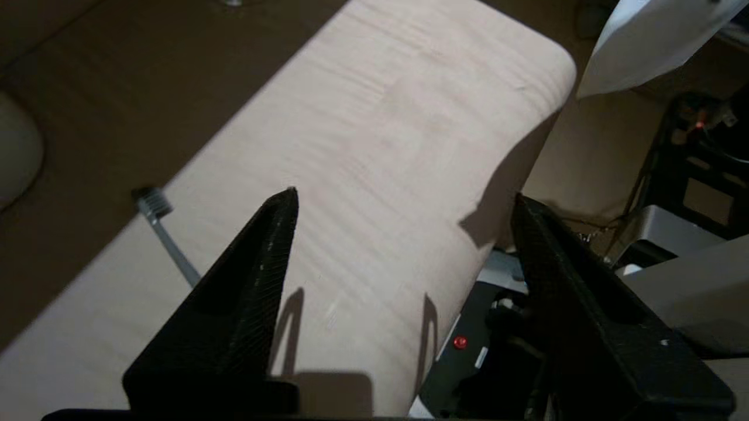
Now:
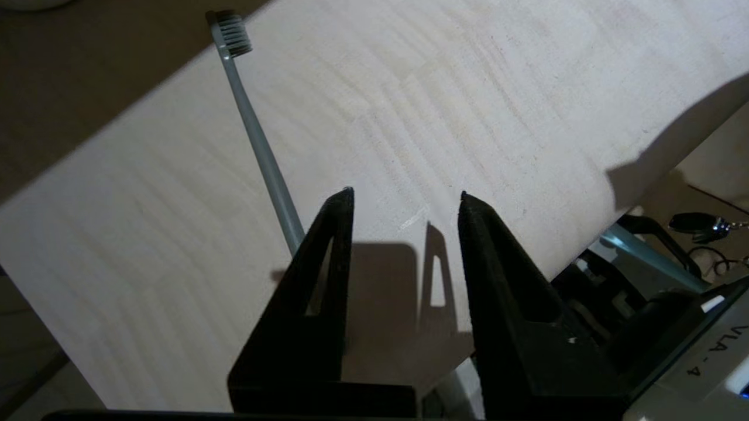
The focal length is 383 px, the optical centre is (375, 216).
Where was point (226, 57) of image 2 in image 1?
[153, 221]
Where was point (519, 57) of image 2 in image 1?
[378, 166]
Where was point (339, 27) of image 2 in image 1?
[240, 177]
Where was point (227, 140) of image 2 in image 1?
[167, 286]
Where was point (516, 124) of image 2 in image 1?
[389, 212]
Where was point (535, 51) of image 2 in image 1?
[387, 159]
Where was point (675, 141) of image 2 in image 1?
[499, 194]
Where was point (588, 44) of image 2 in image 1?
[421, 146]
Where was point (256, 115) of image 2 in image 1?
[188, 259]
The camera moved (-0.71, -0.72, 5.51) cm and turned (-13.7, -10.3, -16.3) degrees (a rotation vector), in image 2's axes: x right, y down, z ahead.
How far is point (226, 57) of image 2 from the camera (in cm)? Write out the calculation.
Match in image 1: (153, 221)
Lens distortion: small
With the camera's turn undone = (153, 221) rotated by (13.7, 10.3, 16.3) degrees = (249, 81)
Disparity in y = 81 - 57 = 24 px
Pixels from centre = 81 - 216 = -135 px
Depth = (focal length × move down - pixels from centre × move ahead) / disparity = (383 × (-0.72) - (-135) × 5.51) / 24 = (-275.76 - (-743.85)) / 24 = 468.09 / 24 = 19.5 cm
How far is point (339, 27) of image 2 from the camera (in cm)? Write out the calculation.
Match in image 1: (240, 177)
Lens distortion: small
With the camera's turn undone = (240, 177) rotated by (13.7, 10.3, 16.3) degrees = (336, 57)
Disparity in y = 57 - 27 = 30 px
Pixels from centre = 57 - 216 = -159 px
Depth = (focal length × move down - pixels from centre × move ahead) / disparity = (383 × (-0.72) - (-159) × 5.51) / 30 = (-275.76 - (-876.09)) / 30 = 600.33 / 30 = 20.0 cm
